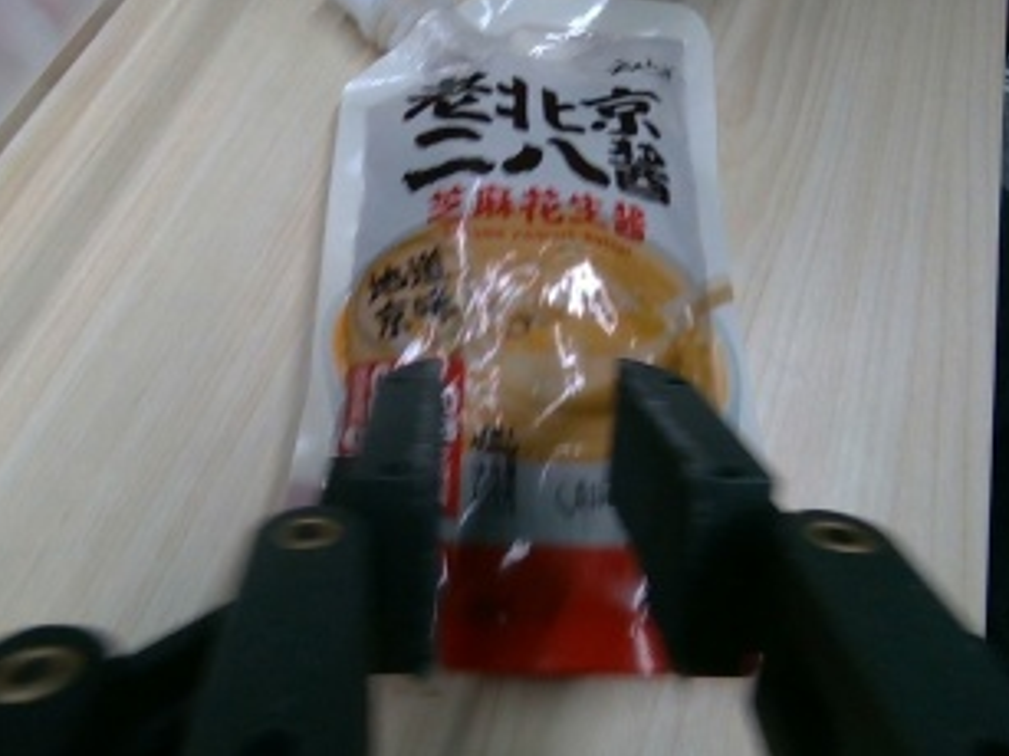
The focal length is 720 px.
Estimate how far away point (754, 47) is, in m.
0.194
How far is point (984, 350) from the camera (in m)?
0.161
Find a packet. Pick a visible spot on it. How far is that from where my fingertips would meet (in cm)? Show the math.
Where the fingertips would meet: pixel (527, 422), depth ~ 11.4 cm
Packet: pixel (527, 261), depth ~ 13.8 cm
Ahead = object depth - fingertip depth = 13.8 - 11.4 = 2.4 cm
Right of the fingertips ~ 0.2 cm
Down from the fingertips ~ -2.9 cm
Distance = sqrt(ahead**2 + right**2 + down**2) = sqrt(2.4**2 + 0.2**2 + (-2.9)**2) = 3.8 cm
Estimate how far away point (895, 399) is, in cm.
15.4
